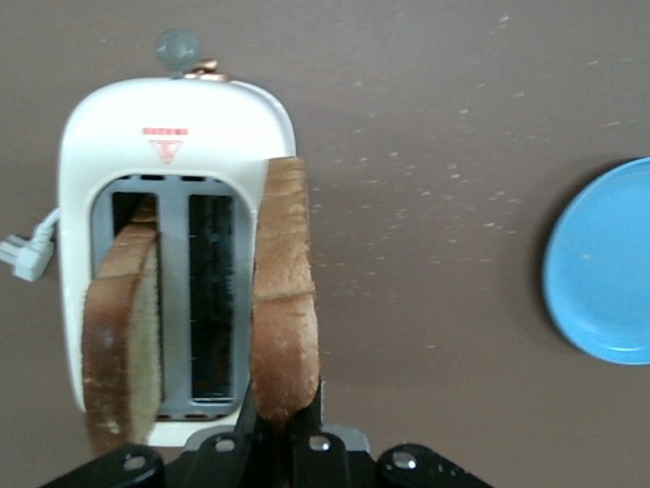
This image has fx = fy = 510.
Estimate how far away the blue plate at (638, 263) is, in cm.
48.0
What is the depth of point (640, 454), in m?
0.528
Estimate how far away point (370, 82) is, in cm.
42.8
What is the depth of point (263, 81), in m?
0.422
